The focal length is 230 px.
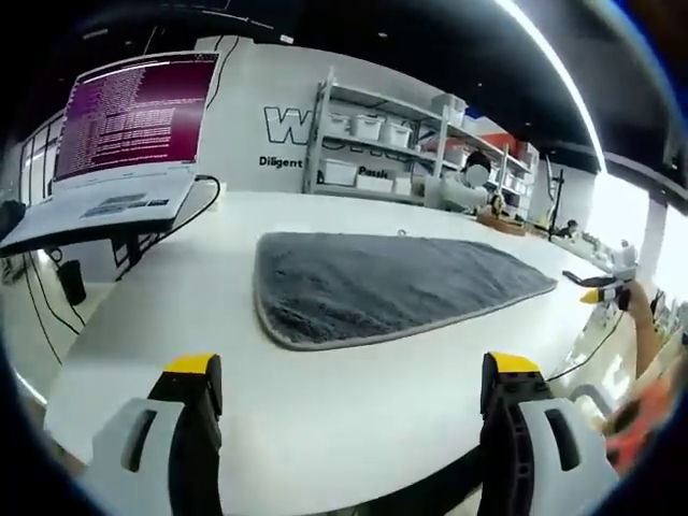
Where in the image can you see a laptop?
(124,140)

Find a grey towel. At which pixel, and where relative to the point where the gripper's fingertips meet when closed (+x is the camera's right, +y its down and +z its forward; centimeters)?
[387,285], offset (5.9, -1.1, 20.1)

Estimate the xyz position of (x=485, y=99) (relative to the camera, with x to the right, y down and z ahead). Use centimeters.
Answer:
(228.9, -265.3, 258.8)

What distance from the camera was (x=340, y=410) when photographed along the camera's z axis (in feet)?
0.460

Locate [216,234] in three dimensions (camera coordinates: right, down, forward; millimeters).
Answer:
(-281, -50, 427)

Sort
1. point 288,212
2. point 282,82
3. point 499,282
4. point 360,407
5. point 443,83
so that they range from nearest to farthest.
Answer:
point 360,407, point 499,282, point 288,212, point 282,82, point 443,83

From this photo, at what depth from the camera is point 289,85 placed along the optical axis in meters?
2.117

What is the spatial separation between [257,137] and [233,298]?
2.675 metres

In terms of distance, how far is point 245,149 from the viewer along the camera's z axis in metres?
2.272

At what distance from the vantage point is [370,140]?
215.2 centimetres

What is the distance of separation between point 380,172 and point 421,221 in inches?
92.73

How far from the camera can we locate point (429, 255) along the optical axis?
0.483m

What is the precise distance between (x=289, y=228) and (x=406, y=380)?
1.435 feet

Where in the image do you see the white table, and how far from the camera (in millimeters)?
[161, 323], 172 millimeters

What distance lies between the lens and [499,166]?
3176 mm

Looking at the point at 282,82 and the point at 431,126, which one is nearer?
the point at 282,82

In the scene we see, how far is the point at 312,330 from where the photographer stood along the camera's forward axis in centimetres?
21.5

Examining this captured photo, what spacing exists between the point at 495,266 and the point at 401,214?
1.771ft

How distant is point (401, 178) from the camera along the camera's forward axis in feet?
8.920

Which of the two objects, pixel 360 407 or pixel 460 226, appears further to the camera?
pixel 460 226
